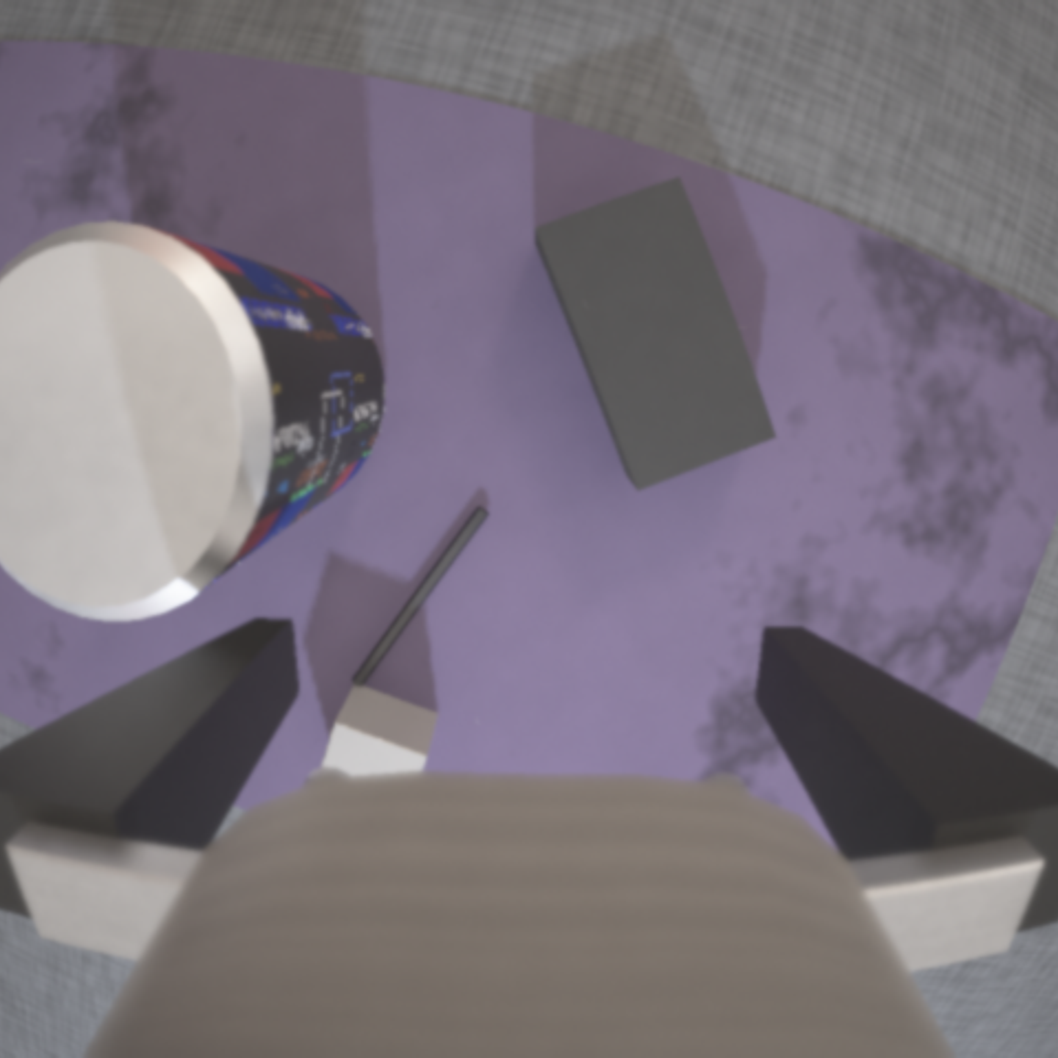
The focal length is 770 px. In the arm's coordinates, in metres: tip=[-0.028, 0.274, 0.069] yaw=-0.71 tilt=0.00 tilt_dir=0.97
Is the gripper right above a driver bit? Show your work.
Driver bit: at (419, 596)
Spot straight below the gripper: (529, 540)
Error right in the image ≈ -0.033 m
Error up in the image ≈ -0.018 m
Image right, in the arm's axes = (cos(yaw), sin(yaw)) = (cos(-0.71), sin(-0.71)) = (0.758, -0.652)
Image up, in the arm's axes = (-sin(yaw), cos(yaw)) = (0.652, 0.758)
Move = error right × image right + error up × image up = -0.033 × (0.758, -0.652) + (-0.018) × (0.652, 0.758) = (-0.037, 0.008) m
Target = tip + move = (-0.028, 0.274) + (-0.037, 0.008) = (-0.065, 0.282) m
Distance to move = √((-0.037)² + 0.008²) = 0.038 m
Lined up (within 0.02 m)? 0.038 ≥ 0.02, so no
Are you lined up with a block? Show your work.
Block: at (655, 331)
Spot straight below the gripper: (529, 540)
Error right in the image ≈ 0.032 m
Error up in the image ≈ 0.063 m
Image right, in the arm's axes = (cos(yaw), sin(yaw)) = (cos(-0.71), sin(-0.71)) = (0.758, -0.652)
Image up, in the arm's axes = (-sin(yaw), cos(yaw)) = (0.652, 0.758)
Move = error right × image right + error up × image up = 0.032 × (0.758, -0.652) + 0.063 × (0.652, 0.758) = (0.065, 0.027) m
Target = tip + move = (-0.028, 0.274) + (0.065, 0.027) = (0.037, 0.301) m
Distance to move = √(0.065² + 0.027²) = 0.070 m
Lined up (within 0.02 m)? 0.070 ≥ 0.02, so no
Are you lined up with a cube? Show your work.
Cube: at (380, 735)
Spot straight below the gripper: (529, 540)
Error right in the image ≈ -0.044 m
Error up in the image ≈ -0.055 m
Image right, in the arm's axes = (cos(yaw), sin(yaw)) = (cos(-0.71), sin(-0.71)) = (0.758, -0.652)
Image up, in the arm's axes = (-sin(yaw), cos(yaw)) = (0.652, 0.758)
Move = error right × image right + error up × image up = -0.044 × (0.758, -0.652) + (-0.055) × (0.652, 0.758) = (-0.069, -0.013) m
Target = tip + move = (-0.028, 0.274) + (-0.069, -0.013) = (-0.097, 0.261) m
Distance to move = √((-0.069)² + (-0.013)²) = 0.070 m
Lined up (within 0.02 m)? 0.070 ≥ 0.02, so no
